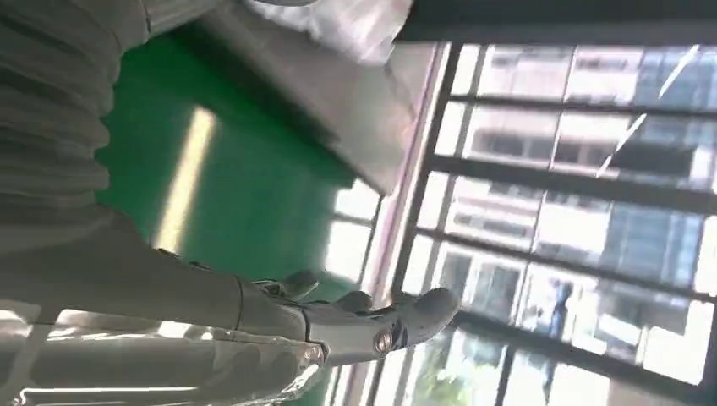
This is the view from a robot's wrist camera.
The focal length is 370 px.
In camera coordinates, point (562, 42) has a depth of 40.5 cm.
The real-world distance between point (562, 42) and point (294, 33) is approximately 29.5 cm.
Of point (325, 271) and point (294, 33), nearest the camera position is point (294, 33).
